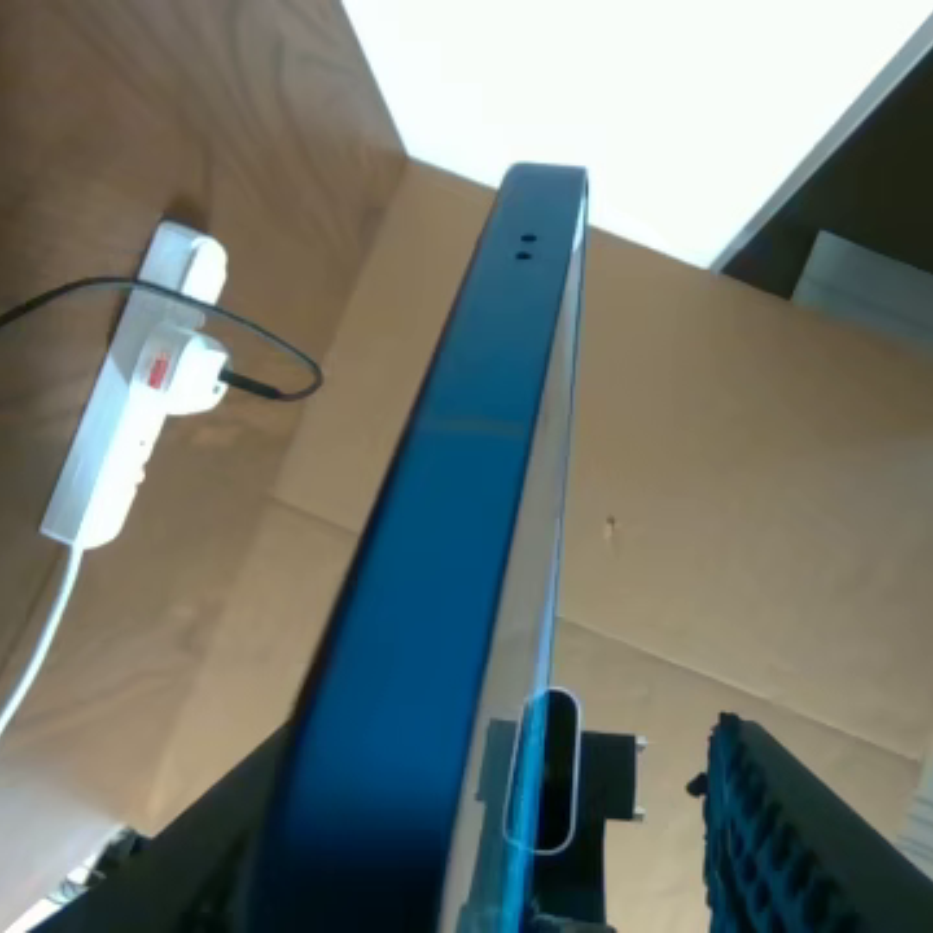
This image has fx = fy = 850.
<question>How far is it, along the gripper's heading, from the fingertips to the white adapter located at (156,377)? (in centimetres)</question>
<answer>about 38.3 cm</answer>
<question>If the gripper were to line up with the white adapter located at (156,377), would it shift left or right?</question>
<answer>left</answer>
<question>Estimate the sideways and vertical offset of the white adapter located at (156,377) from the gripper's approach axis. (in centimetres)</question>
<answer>left: 21.4 cm, then down: 9.3 cm</answer>
